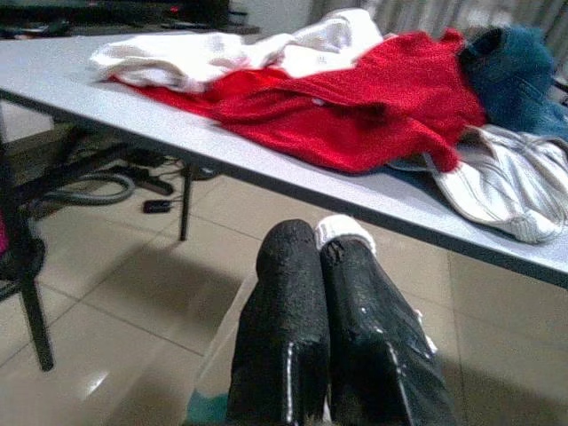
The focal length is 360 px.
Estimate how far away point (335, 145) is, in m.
0.387
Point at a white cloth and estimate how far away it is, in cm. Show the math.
Location: (184, 62)
Opposite edges: (96, 73), (381, 37)
Size in pixels = √((381 - 96)² + (73 - 37)²) = 287 px
True size ≈ 40.3 cm
Distance = focal length × true size / size in pixels = 360 × 40.3 / 287 = 50.6 cm
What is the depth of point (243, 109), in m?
0.410
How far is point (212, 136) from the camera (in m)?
0.388
